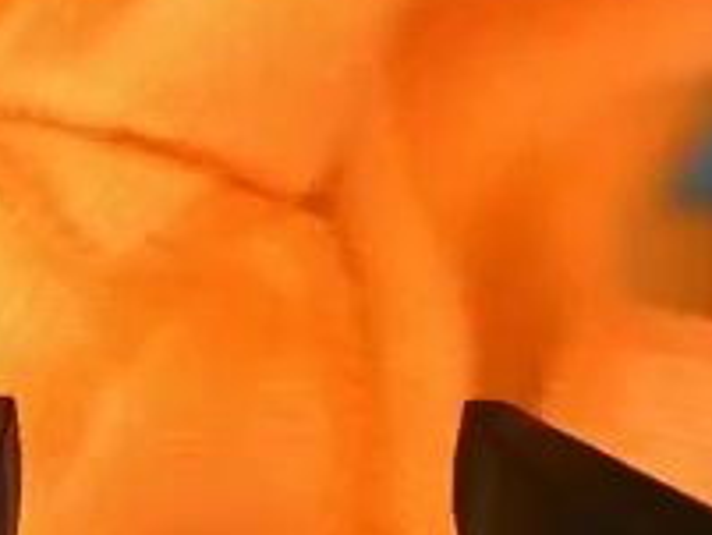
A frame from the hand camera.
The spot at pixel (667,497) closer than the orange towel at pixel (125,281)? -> yes
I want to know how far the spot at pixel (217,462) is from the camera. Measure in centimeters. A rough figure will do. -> 15 cm.
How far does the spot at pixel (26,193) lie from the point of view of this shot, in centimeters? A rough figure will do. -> The spot at pixel (26,193) sits about 14 cm away.
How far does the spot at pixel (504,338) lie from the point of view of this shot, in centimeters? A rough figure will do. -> The depth is 16 cm.
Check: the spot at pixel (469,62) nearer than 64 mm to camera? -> no
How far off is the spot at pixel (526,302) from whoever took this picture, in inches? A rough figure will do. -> 6 in, roughly.
